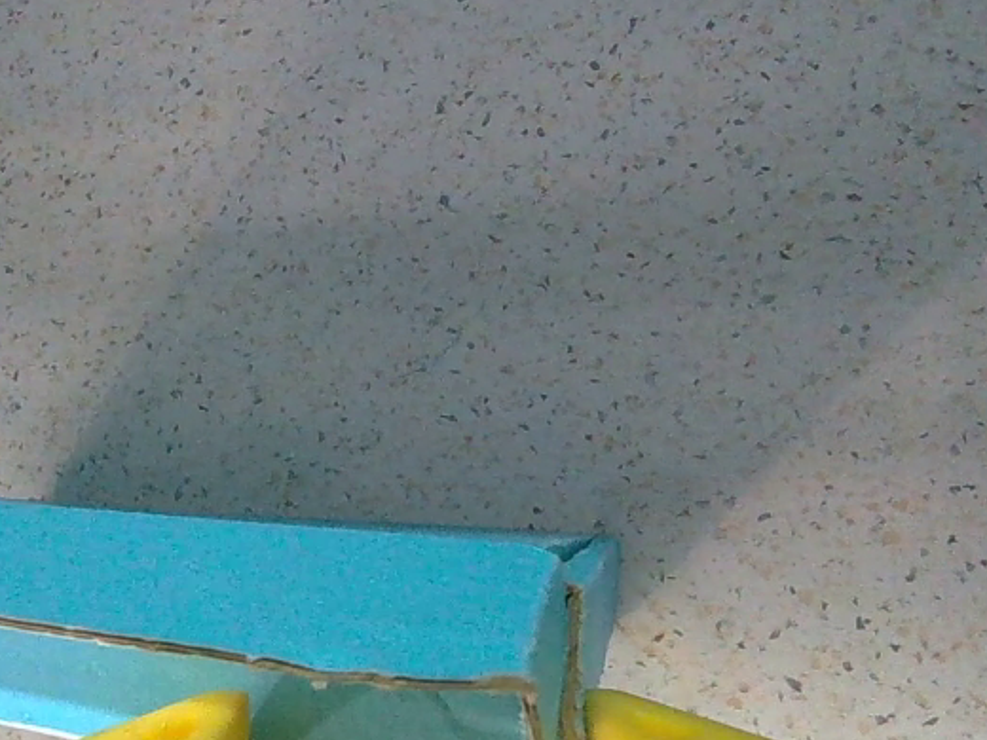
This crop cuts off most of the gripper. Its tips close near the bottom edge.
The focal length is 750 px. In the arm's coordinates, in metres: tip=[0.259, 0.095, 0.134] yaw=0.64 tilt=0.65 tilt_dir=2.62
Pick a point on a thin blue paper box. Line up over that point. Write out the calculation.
Thin blue paper box: pixel (414, 666)
Going straight down, the gripper lands at: (414, 731)
Offset right in the image ≈ 0.006 m
Offset up in the image ≈ 0.010 m
Image right, in the arm's axes = (cos(yaw), sin(yaw)) = (cos(0.64), sin(0.64)) = (0.802, 0.597)
Image up, in the arm's axes = (-sin(yaw), cos(yaw)) = (-0.597, 0.802)
Move = offset right × image right + offset up × image up = 0.006 × (0.802, 0.597) + 0.010 × (-0.597, 0.802) = (-0.001, 0.012) m
New position = tip + move = (0.259, 0.095) + (-0.001, 0.012) = (0.258, 0.107) m
Length of the move = √((-0.001)² + 0.012²) = 0.012 m
Already lined up (within 0.02 m)? 0.012 < 0.02, so yes
